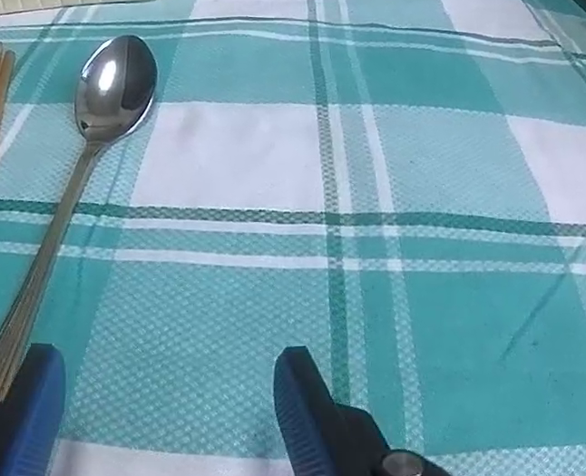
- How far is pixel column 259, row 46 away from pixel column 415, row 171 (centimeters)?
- Approx. 13.0 centimetres
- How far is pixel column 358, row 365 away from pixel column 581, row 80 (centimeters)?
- Approx. 25.8 centimetres
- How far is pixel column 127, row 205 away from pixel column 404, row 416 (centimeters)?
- Approx. 13.0 centimetres
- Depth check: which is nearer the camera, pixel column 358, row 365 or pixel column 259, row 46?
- Pixel column 358, row 365
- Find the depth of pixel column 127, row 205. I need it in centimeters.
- Approx. 21.1 centimetres
